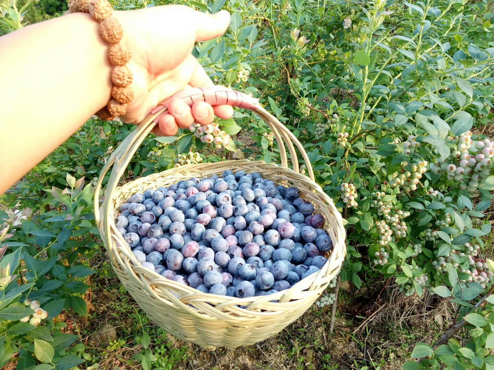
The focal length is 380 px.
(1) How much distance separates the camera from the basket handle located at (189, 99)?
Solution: 0.342 meters
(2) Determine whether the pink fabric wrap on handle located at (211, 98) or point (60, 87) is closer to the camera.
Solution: point (60, 87)
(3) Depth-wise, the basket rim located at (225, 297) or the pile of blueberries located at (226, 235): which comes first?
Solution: the basket rim
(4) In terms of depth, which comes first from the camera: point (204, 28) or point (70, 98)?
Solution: point (70, 98)
